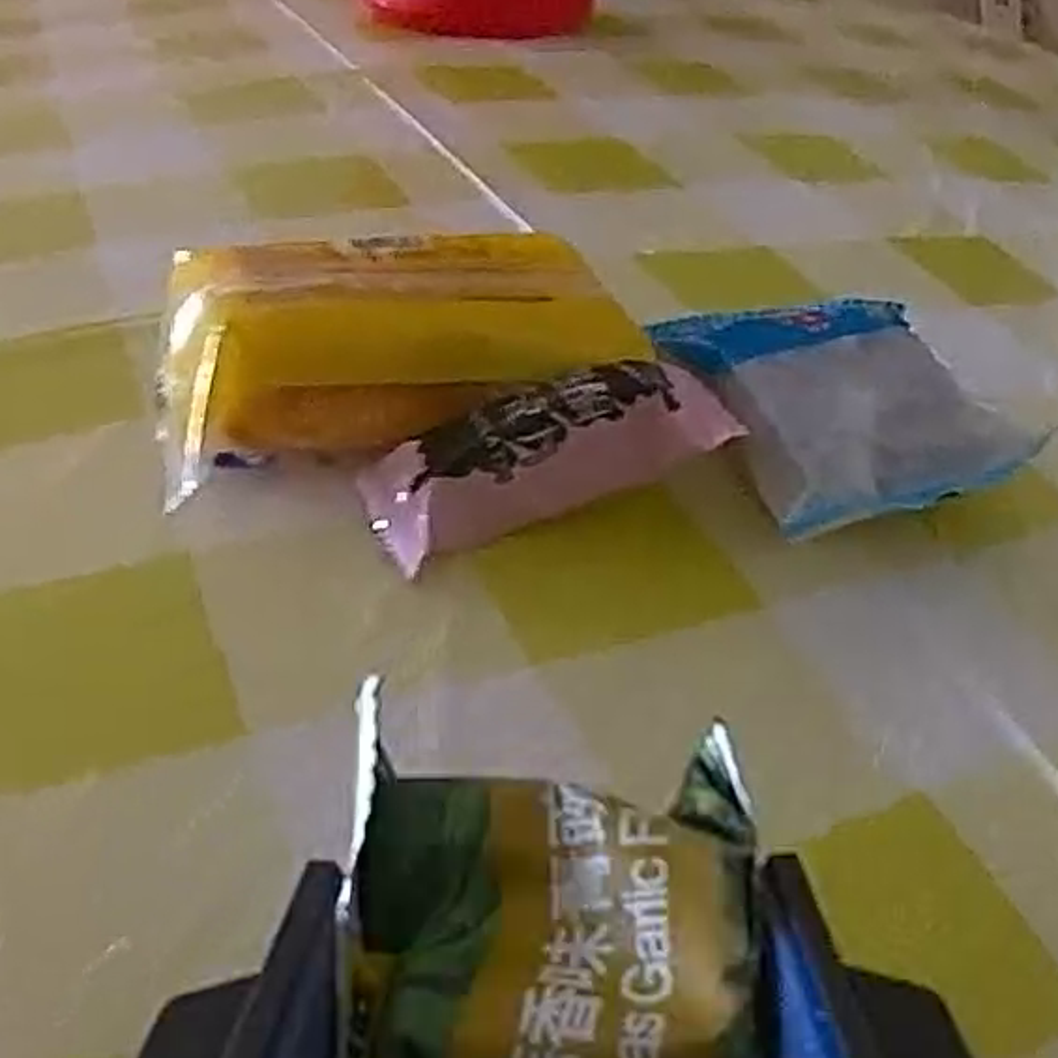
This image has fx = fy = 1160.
The gripper is over the yellow packet near (377,339) and must go to the pink packet near (545,461). Which way across the image should it move, right or left?
A. left
B. right
Answer: B
From the camera's view, the space between the yellow packet near (377,339) and the pink packet near (545,461) lies on which side of the pink packet near (545,461), right or left?
A. right
B. left
Answer: B
